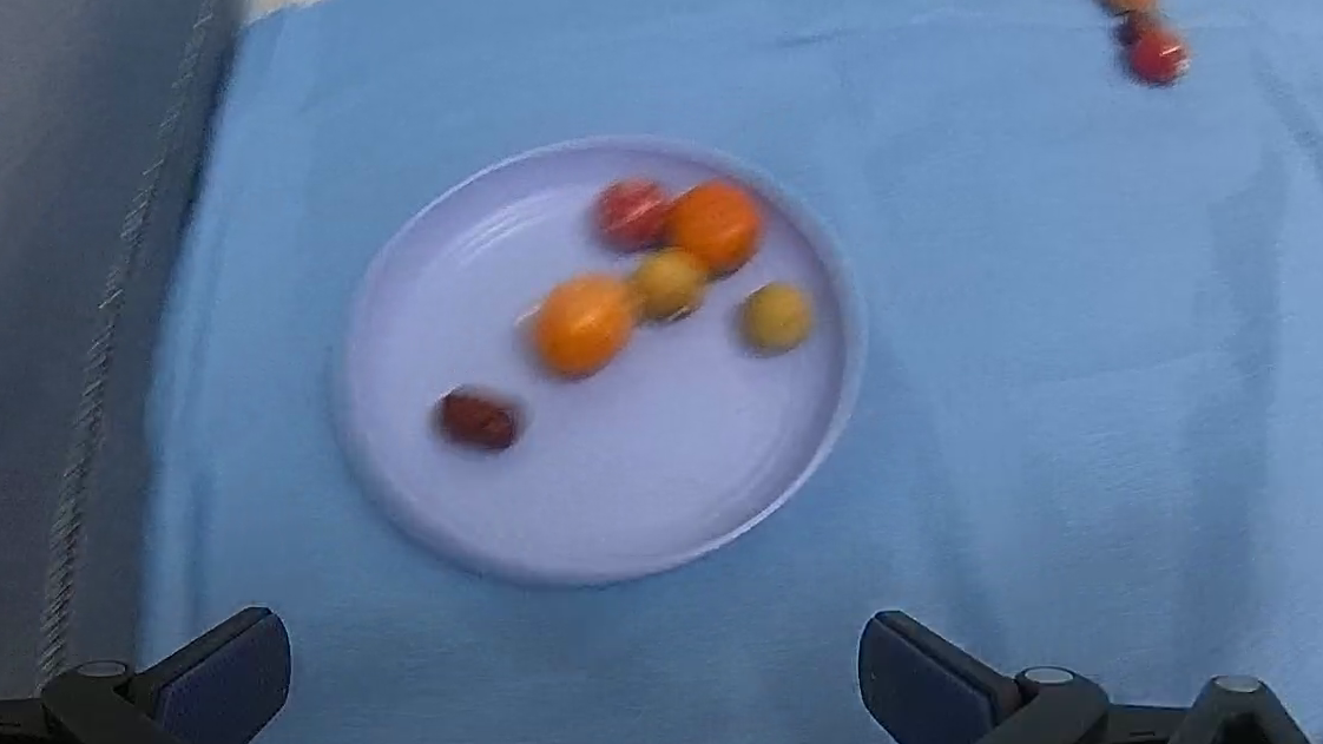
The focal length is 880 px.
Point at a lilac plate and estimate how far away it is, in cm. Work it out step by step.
Pixel: (488, 525)
Opposite edges: (363, 478), (831, 244)
Apparent size = sqrt((831 - 363)**2 + (478 - 244)**2) = 523 px
Real size ~ 20.1 cm
Depth = focal length * real size / apparent size = 880 * 20.1 / 523 = 33.8 cm
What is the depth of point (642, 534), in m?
0.31
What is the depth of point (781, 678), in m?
0.28
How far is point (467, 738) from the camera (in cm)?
28.5
